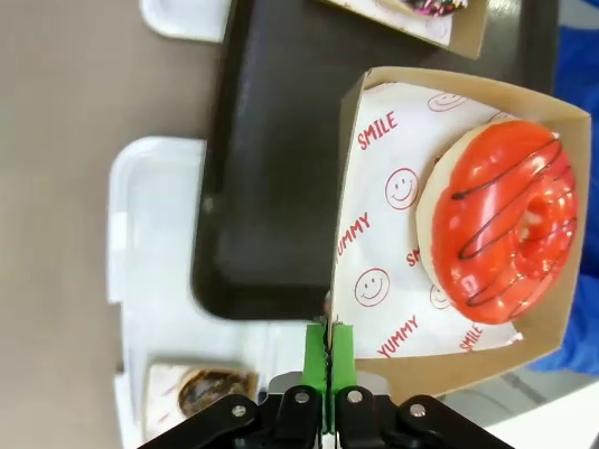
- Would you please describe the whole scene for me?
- A gripper is holding the edge of an open cardboard box that contains a glazed donut on printed paper. Beside it are a dark tray and a white plastic container, and parts of other boxed treats can be seen at the top and bottom. A blue item is visible along the right side.
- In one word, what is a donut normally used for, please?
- Eating
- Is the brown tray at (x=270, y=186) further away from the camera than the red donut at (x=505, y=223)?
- yes
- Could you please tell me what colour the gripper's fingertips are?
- Bright green
